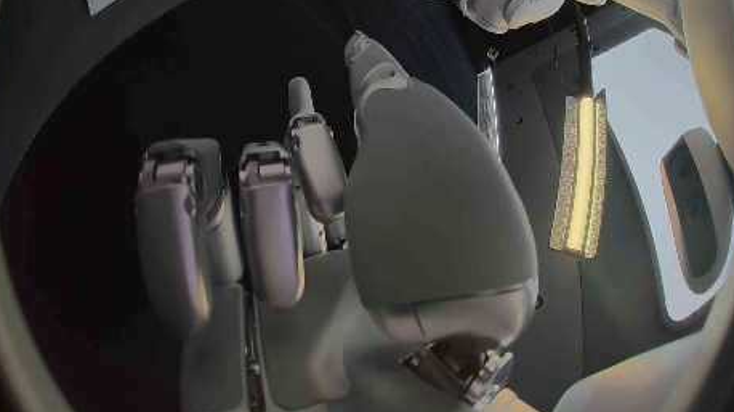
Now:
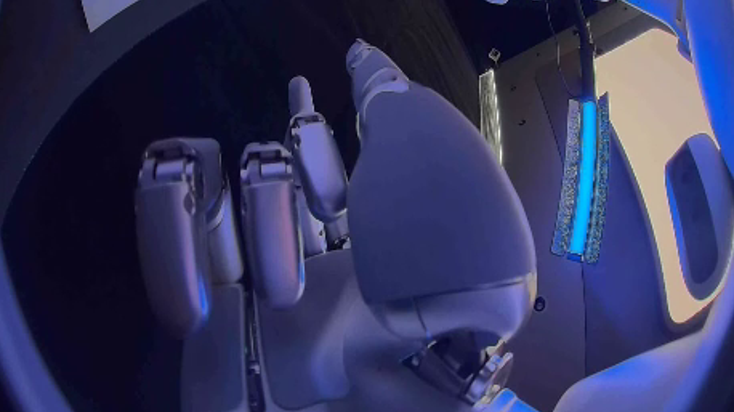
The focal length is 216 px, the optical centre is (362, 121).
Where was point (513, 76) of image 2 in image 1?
[511, 74]
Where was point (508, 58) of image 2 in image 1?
[506, 57]
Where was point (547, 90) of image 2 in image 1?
[544, 88]
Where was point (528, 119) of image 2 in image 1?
[525, 117]
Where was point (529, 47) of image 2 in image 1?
[527, 45]
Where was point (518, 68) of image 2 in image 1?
[516, 66]
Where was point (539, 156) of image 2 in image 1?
[537, 153]
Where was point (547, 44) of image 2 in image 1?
[544, 42]
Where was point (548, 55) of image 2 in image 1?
[546, 53]
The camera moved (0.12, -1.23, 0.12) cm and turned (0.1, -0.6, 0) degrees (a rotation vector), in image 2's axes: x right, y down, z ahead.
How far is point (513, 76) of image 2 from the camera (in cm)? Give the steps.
Same point in image 1: (511, 74)
Lens distortion: too large to triangulate
Estimated depth ≈ 221.9 cm
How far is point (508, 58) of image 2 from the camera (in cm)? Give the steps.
Same point in image 1: (506, 57)
Lens distortion: too large to triangulate
Estimated depth ≈ 243.0 cm
